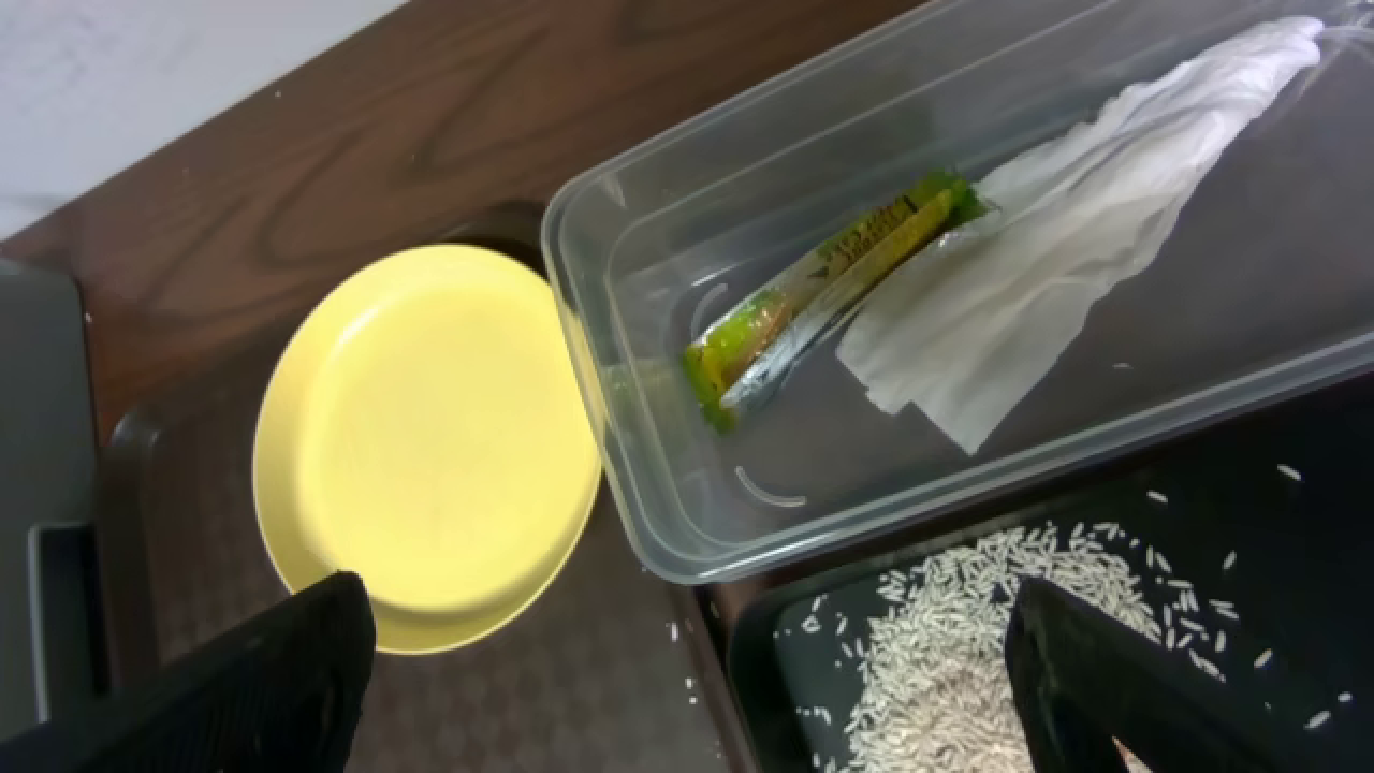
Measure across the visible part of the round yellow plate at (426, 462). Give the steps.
Real span ~ 18.6 cm
Edge pixels: (366, 269), (472, 641)
Span in pixels = sqrt((472 - 366)**2 + (641 - 269)**2) = 387 px
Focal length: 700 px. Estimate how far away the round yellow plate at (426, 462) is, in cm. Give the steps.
Distance from the camera = focal length * real span / span in pixels = 700 * 18.6 / 387 = 33.6 cm
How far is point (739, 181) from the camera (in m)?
0.244
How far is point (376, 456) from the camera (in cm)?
34.1
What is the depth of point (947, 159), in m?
0.270
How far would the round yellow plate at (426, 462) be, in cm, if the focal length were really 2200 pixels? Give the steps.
Distance from the camera = focal length * real span / span in pixels = 2200 * 18.6 / 387 = 105.7 cm
